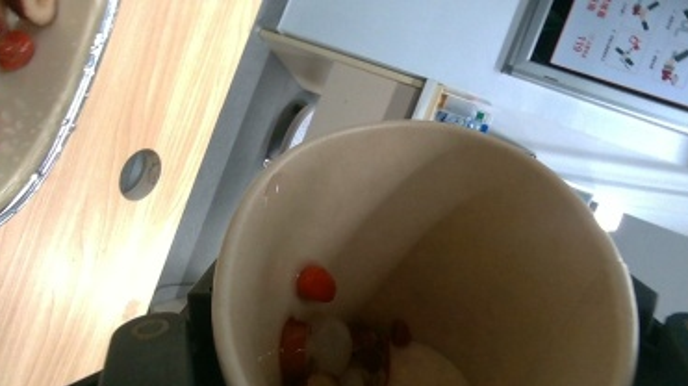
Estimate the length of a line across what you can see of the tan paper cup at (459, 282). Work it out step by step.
True size: about 7.3 cm
Edges: (216, 282), (629, 282)
Size in the image = 629 - 216 = 413 px
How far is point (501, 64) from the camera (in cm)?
137.2
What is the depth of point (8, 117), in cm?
13.0
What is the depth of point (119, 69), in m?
0.299
